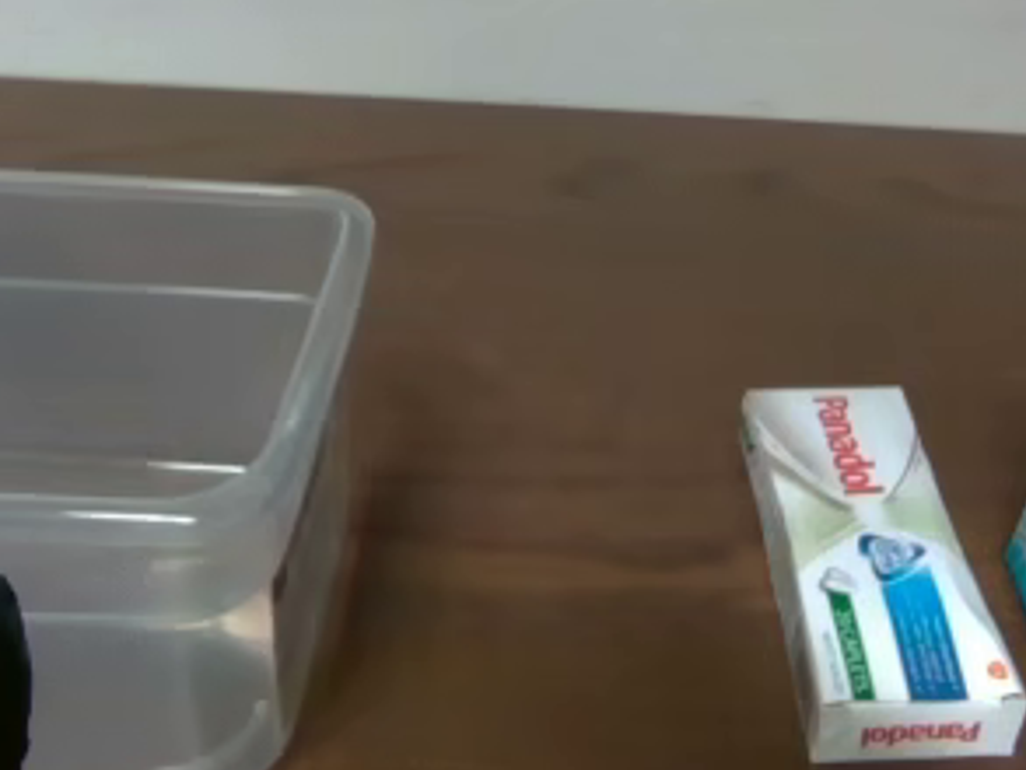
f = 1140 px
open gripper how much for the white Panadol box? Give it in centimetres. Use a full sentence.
The span of the white Panadol box from edge to edge is 4.9 cm.

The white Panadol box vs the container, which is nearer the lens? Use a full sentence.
Checking the white Panadol box against the container, the one with less depth is the white Panadol box.

